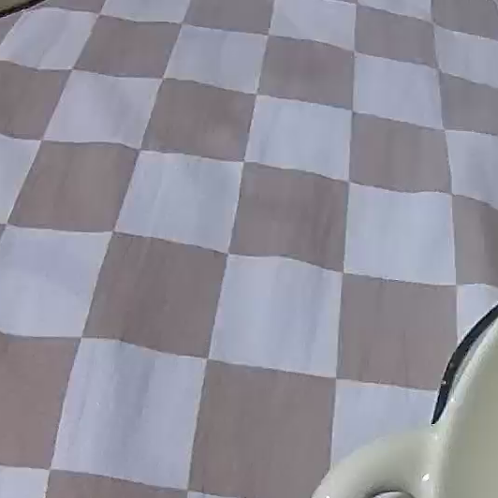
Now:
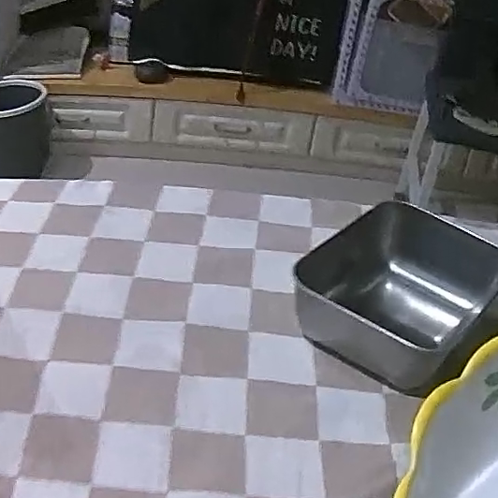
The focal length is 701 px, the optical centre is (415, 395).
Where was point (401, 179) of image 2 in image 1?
out of view
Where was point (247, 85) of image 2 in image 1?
out of view
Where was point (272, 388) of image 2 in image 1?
out of view
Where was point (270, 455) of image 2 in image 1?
out of view
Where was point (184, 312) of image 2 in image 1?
out of view
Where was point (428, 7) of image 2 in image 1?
out of view
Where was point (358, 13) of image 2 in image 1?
out of view
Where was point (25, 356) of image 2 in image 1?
out of view
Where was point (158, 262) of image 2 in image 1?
out of view
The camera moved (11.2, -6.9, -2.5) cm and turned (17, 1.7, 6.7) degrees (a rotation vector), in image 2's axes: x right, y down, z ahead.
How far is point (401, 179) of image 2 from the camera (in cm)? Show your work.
In image 1: out of view, so can't triangulate
Depth by eye ≈ 203.6 cm
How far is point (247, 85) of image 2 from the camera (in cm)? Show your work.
In image 1: out of view, so can't triangulate
Depth by eye ≈ 183.2 cm
